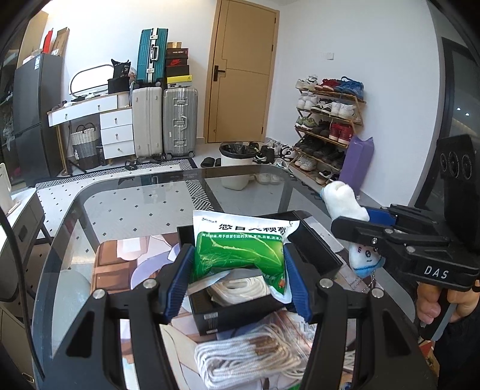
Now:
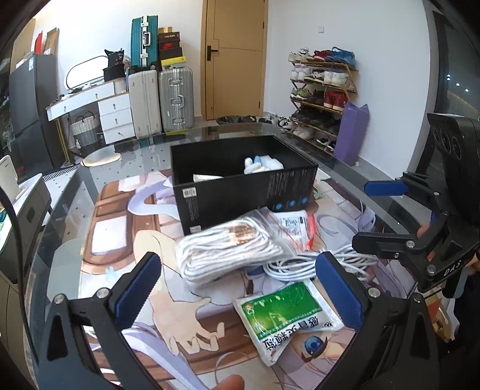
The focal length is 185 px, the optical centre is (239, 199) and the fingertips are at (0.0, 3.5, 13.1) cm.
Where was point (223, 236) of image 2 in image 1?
[243, 348]
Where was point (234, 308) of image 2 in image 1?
out of view
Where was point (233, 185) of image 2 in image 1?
[252, 306]
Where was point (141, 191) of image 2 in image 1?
[144, 264]
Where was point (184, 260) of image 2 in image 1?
[206, 370]
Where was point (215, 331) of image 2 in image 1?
out of view
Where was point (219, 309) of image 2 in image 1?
out of view
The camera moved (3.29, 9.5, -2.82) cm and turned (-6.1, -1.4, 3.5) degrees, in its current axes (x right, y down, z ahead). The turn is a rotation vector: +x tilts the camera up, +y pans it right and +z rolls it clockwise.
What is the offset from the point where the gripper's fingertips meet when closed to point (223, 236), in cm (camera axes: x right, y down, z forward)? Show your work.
Same point in image 1: (243, 348)
Lens distortion: too large to triangulate
Estimated depth ≈ 18.4 cm
Right of the camera = (x − centre x) × depth ÷ focal length = (223 − 239) × 18.4 ÷ 185 = -1.6 cm
Down from the camera = (y − centre y) × depth ÷ focal length = (236 − 199) × 18.4 ÷ 185 = 3.7 cm
From the fingertips = (right, down, depth) − fingertips = (-1.6, 3.7, 18.4) − (0.0, 3.5, 13.1) = (-1.6, 0.2, 5.3) cm
Between the fingers? no
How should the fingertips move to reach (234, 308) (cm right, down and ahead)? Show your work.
Same point in image 1: out of view, so can't triangulate
Estimated depth ≈ 14.7 cm
Right of the camera ≈ -0.4 cm
Down from the camera ≈ 9.9 cm
From the fingertips = (right, down, depth) − fingertips = (-0.4, 9.9, 14.7) − (0.0, 3.5, 13.1) = (-0.4, 6.4, 1.6) cm
Between the fingers? no
